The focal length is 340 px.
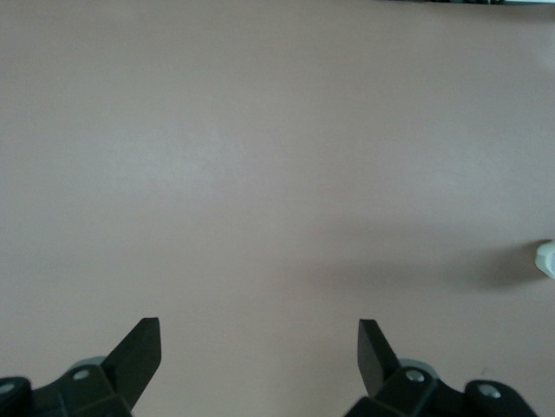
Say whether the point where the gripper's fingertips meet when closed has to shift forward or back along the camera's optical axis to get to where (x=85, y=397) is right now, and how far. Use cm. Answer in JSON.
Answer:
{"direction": "back", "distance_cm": 6.7}

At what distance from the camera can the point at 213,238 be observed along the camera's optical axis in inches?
25.21

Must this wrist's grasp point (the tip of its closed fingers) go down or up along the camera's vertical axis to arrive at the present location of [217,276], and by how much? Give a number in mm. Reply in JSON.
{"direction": "down", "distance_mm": 61}

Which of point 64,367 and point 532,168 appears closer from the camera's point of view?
point 532,168

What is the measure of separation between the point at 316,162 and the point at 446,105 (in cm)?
26.1

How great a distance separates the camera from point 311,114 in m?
0.622

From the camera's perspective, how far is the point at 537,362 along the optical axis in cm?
64.7

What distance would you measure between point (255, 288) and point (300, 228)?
145 mm

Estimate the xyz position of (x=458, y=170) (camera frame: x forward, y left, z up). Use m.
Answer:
(0.625, -0.333, 0.078)

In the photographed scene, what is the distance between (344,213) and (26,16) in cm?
69.0

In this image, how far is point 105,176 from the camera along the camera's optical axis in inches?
25.00

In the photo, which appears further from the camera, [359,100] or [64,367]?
[64,367]

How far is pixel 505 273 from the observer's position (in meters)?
0.636

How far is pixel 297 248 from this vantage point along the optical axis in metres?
0.639

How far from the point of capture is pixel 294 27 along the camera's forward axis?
611 mm

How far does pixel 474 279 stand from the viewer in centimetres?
63.8

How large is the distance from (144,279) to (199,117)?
32.6cm

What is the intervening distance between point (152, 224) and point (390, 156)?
468 millimetres

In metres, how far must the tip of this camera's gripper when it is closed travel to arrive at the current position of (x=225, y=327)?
0.523

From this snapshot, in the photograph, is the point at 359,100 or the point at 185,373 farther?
the point at 185,373

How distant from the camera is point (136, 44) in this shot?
617 mm

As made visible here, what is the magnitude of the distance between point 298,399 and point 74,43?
801 mm

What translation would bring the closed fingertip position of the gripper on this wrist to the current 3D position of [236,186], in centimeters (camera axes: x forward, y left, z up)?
(46.9, 7.2, 11.1)

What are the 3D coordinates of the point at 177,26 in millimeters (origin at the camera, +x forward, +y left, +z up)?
(613, 189, 341)

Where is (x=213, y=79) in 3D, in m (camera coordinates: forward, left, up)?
(0.620, 0.123, 0.245)
